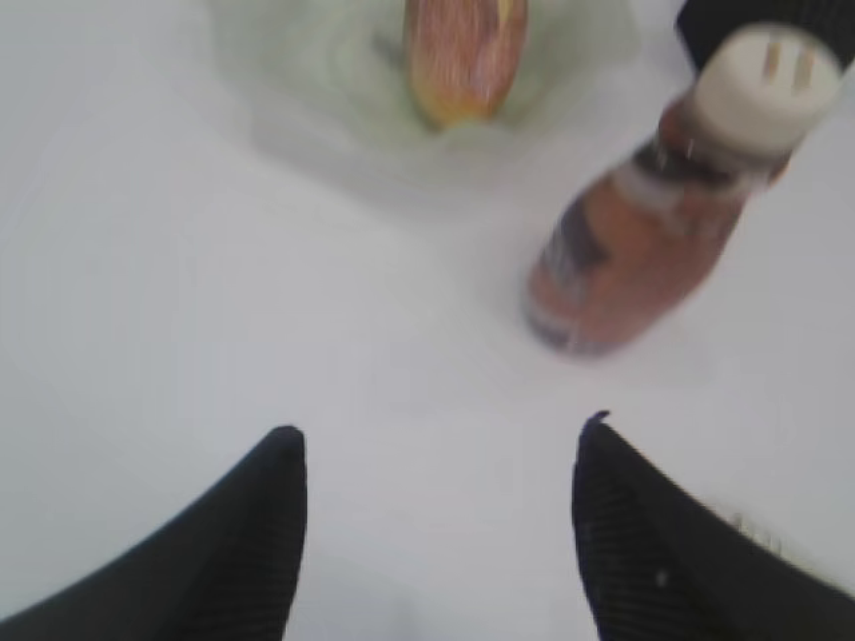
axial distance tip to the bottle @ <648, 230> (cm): 10
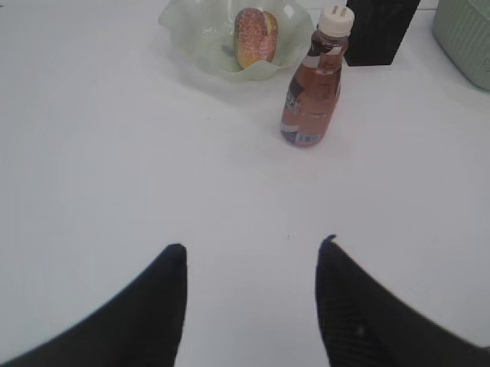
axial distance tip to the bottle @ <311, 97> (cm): 30
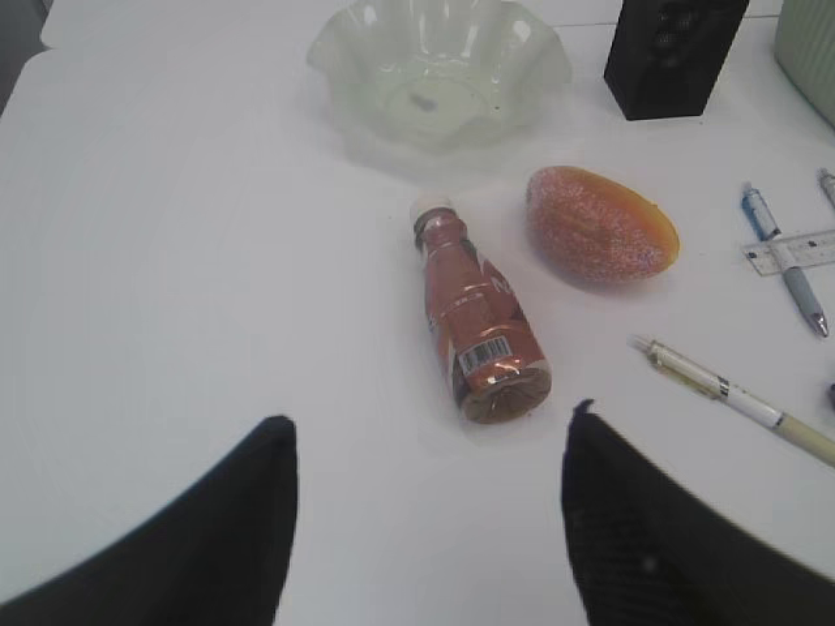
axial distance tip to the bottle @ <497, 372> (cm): 21
